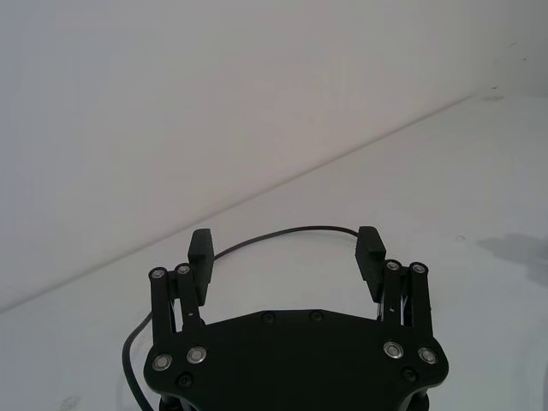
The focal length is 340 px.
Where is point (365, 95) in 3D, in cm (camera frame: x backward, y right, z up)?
(-58.6, 16.1, 19.5)

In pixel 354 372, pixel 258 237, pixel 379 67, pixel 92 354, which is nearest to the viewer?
pixel 354 372

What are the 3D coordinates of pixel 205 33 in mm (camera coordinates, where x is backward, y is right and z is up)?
(-419, -84, 217)

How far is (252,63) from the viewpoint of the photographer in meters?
0.46

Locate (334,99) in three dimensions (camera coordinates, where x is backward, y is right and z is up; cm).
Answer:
(-55.7, 10.1, 17.8)

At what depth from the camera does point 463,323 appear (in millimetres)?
270

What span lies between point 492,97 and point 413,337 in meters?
0.77

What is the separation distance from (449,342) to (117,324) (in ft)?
1.07

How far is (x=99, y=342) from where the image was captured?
34.9 cm

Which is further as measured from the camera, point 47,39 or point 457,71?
point 457,71

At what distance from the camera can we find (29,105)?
1.144ft

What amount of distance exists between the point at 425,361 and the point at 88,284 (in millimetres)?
439

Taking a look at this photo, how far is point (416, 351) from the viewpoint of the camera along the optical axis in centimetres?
10.2

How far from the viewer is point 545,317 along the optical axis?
0.26 metres

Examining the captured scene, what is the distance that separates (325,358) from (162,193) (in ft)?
1.31

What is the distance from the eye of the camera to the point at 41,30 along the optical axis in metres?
0.33

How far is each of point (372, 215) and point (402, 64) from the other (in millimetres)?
338

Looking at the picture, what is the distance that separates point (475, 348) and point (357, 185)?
0.27 m

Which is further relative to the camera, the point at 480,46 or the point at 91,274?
the point at 480,46

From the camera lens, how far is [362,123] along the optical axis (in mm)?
608

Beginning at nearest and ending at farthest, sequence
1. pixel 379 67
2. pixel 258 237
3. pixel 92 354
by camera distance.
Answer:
pixel 92 354
pixel 258 237
pixel 379 67

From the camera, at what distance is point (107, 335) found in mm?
356
